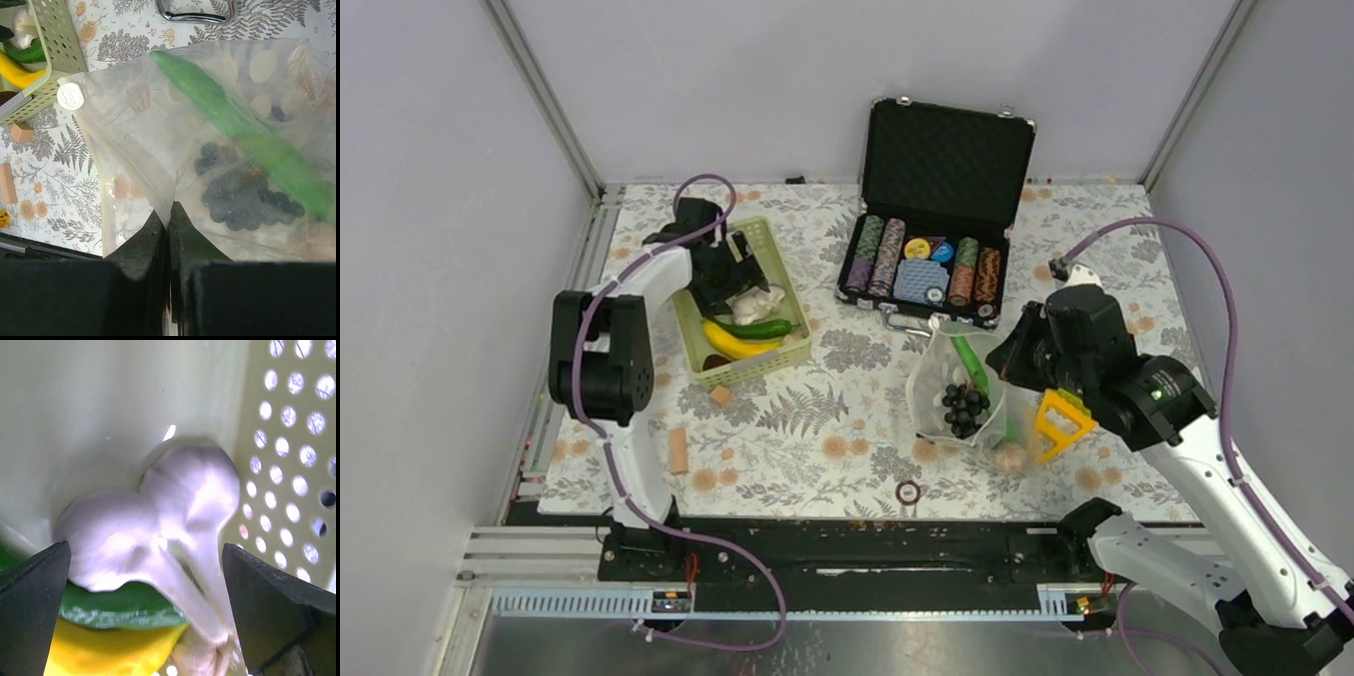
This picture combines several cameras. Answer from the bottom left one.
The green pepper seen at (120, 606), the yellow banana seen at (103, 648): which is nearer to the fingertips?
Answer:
The green pepper is nearer.
